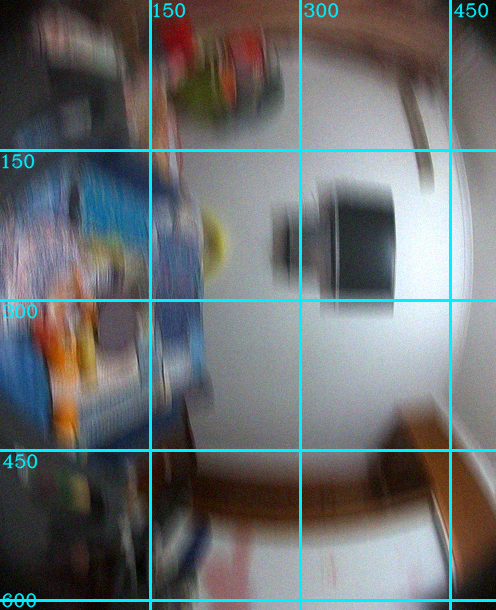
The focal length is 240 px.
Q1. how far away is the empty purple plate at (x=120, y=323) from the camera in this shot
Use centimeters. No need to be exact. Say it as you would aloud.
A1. Forty-nine centimetres.

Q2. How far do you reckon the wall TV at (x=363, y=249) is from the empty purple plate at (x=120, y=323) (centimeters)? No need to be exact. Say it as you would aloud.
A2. One hundred forty-two centimetres.

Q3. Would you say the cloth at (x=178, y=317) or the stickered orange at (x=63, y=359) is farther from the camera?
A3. The cloth.

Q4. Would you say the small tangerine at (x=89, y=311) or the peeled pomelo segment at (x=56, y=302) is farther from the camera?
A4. The small tangerine.

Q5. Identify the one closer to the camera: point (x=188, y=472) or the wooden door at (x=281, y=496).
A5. The wooden door at (x=281, y=496).

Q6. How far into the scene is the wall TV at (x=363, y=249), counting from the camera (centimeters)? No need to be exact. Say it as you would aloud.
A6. One hundred thirty-six centimetres.

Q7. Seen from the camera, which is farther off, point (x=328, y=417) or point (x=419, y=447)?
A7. Point (x=328, y=417).

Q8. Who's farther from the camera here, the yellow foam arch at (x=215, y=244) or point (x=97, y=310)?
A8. The yellow foam arch at (x=215, y=244).

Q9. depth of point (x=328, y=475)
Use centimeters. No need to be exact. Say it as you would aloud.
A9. One hundred seventy-five centimetres.

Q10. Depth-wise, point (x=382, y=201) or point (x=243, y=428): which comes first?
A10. Point (x=382, y=201).

